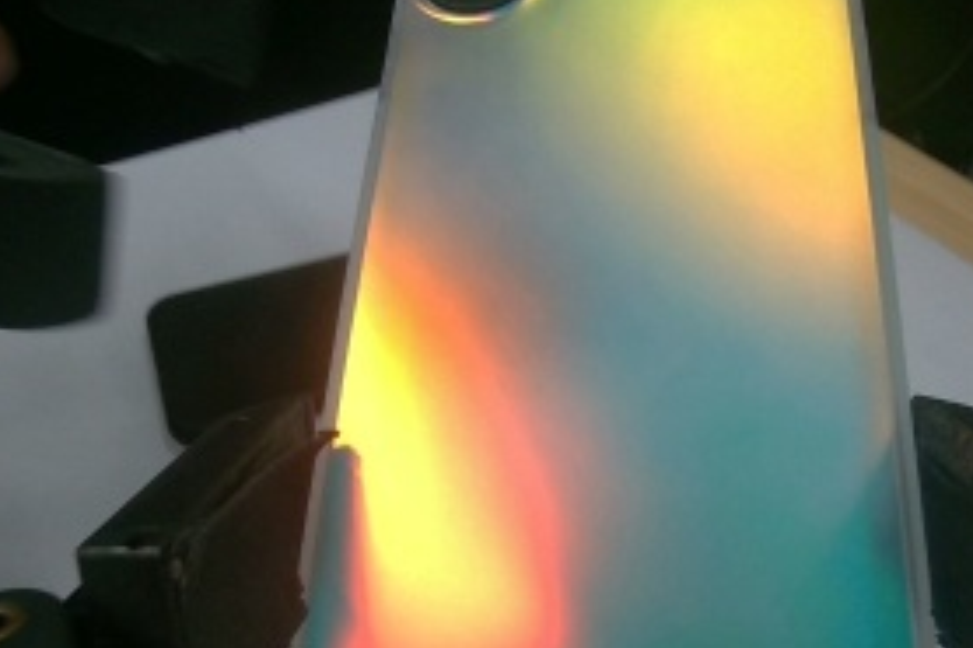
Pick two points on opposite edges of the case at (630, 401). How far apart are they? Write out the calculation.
True size ~ 6.7 cm
Edges: (330, 401), (908, 401)
Apparent size = 908 - 330 = 578 px
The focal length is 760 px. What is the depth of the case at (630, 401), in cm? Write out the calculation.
Distance = focal length * true size / apparent size = 760 * 6.7 / 578 = 8.8 cm
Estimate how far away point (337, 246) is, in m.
0.345
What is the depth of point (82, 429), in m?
0.276
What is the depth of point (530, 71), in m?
0.104
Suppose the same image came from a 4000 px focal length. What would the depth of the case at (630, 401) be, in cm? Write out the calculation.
Distance = focal length * true size / apparent size = 4000 * 6.7 / 578 = 46.4 cm
